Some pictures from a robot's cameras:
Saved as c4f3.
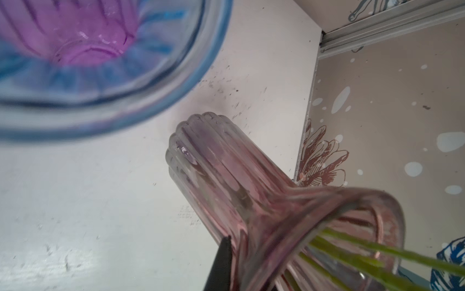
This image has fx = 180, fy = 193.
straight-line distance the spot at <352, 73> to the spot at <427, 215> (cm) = 30
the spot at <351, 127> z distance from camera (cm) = 40
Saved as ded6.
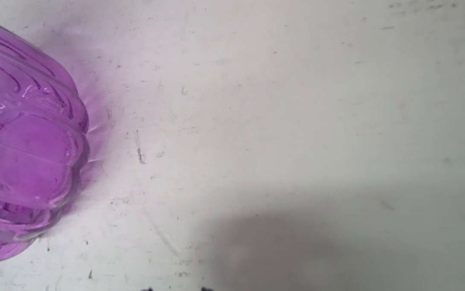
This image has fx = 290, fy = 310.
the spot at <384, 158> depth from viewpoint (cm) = 13
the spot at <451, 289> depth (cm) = 11
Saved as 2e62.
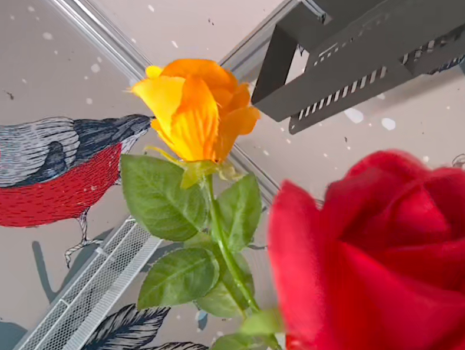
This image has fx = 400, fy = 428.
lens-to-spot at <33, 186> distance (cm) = 80
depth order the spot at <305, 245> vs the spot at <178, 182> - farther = spot at <178, 182>
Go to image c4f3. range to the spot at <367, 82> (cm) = 39
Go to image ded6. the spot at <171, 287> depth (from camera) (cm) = 12
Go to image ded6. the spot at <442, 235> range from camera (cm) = 12
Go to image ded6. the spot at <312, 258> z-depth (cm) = 12
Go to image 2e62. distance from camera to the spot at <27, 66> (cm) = 83
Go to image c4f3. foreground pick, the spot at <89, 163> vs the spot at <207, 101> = spot at <89, 163>
